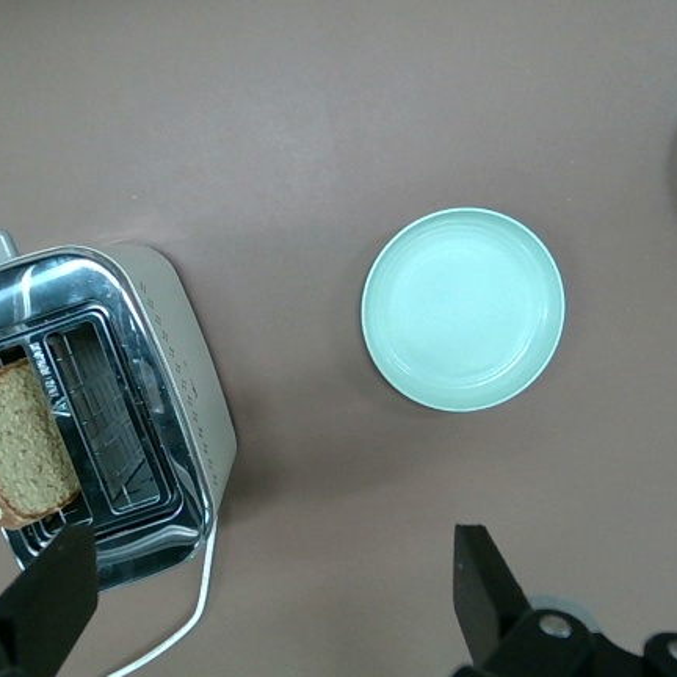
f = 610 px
Answer false or true: in the wrist camera view, the gripper is to the right of the toaster. -> True.
Which side edge, right or left, would the toaster leave the frame through if it took the shortest horizontal path out? -> Left.
